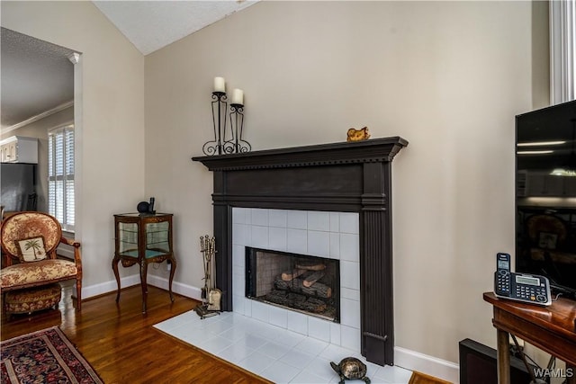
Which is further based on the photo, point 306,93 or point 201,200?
point 201,200

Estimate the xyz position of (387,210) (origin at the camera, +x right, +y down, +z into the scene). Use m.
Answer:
(0.66, 0.12, 1.95)

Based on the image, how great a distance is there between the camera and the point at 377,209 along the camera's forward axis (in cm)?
194

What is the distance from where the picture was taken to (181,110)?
3.36 metres

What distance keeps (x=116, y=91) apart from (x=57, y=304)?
2.41m

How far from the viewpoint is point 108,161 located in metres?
3.47

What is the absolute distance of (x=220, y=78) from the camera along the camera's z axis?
107 inches

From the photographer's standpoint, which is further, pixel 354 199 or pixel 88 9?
pixel 88 9

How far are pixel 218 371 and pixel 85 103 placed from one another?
3096 millimetres

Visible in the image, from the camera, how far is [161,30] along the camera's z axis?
10.9 ft

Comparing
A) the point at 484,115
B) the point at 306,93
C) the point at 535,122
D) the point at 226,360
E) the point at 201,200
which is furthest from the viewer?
the point at 201,200

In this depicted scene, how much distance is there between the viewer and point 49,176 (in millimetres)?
5516

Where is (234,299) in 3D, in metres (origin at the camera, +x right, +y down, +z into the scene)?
(-0.50, 1.00, 2.76)

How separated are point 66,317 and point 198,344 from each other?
1499 millimetres

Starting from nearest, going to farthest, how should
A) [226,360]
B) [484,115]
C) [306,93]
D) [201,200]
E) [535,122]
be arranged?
[535,122]
[484,115]
[226,360]
[306,93]
[201,200]

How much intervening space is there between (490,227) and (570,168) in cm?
62

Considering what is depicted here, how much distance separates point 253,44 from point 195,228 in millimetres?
1965

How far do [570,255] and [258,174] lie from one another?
1.97m

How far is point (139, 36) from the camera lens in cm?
351

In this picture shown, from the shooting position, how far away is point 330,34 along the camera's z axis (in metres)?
2.28

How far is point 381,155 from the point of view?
1882 mm

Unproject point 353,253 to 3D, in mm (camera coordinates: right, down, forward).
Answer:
(464, 435, 2098)

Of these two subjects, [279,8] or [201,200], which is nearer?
[279,8]
